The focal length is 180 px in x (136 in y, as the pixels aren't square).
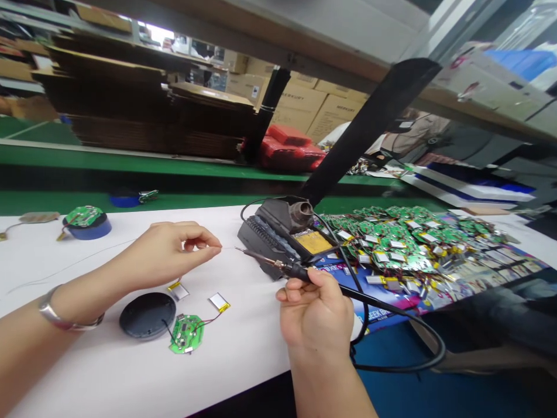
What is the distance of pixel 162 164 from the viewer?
581 mm

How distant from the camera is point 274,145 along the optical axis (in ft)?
2.44

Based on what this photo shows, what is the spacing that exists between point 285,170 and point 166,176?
0.48 metres

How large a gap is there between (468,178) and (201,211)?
4.316 feet

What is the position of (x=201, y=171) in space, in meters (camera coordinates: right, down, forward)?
(-0.274, -0.178, 0.617)

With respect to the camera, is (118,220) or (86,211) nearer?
(86,211)

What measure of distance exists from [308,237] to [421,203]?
113.8 cm

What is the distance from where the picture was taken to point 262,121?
66.3cm

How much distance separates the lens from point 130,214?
1.208 ft

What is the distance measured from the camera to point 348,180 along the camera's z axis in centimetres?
109.4

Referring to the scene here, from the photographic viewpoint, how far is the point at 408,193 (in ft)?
3.99

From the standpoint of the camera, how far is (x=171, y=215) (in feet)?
1.25

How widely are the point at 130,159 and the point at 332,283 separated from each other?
0.73 m

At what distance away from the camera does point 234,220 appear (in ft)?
1.33

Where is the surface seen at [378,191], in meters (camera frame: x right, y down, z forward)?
(0.615, -0.147, 1.324)

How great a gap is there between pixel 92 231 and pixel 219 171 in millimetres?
475

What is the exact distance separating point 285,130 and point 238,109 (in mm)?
234

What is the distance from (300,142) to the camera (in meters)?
0.81

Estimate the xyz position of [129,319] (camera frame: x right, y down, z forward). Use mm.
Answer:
(-176, 175, 185)
